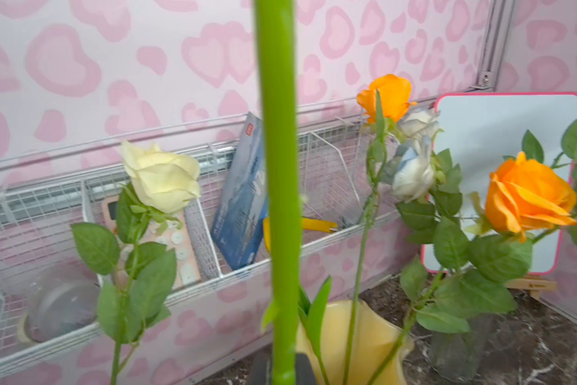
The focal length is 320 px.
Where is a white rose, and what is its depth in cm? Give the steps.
Location: (162, 173)
Edges: (124, 164), (200, 193)
Size in pixels = sqrt((200 - 124)^2 + (193 - 164)^2) = 81 px
True size: about 6.9 cm
Distance from the camera = focal length * true size / size in pixels = 320 * 6.9 / 81 = 27.3 cm
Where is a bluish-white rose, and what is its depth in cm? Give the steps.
Location: (409, 173)
Edges: (383, 171), (432, 166)
Size in pixels = sqrt((432 - 383)^2 + (171 - 166)^2) = 49 px
True size: about 5.5 cm
Distance from the camera = focal length * true size / size in pixels = 320 * 5.5 / 49 = 35.9 cm
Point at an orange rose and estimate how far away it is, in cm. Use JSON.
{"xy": [531, 200], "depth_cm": 23.7}
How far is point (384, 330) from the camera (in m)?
0.362
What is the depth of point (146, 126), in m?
0.415
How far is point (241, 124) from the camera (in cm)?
46.8
